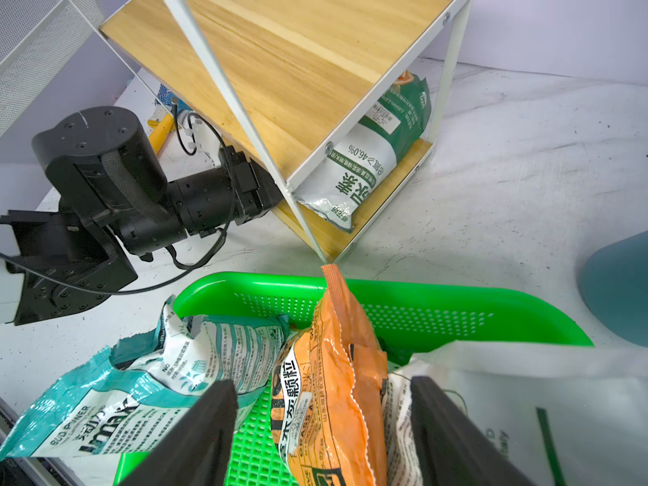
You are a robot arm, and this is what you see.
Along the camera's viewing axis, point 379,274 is 13.7 inches out.
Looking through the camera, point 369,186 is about 10.8 inches away.
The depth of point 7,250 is 7.3 inches.
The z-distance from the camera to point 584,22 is 13.1 inches.
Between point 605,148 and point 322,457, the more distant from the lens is point 605,148.
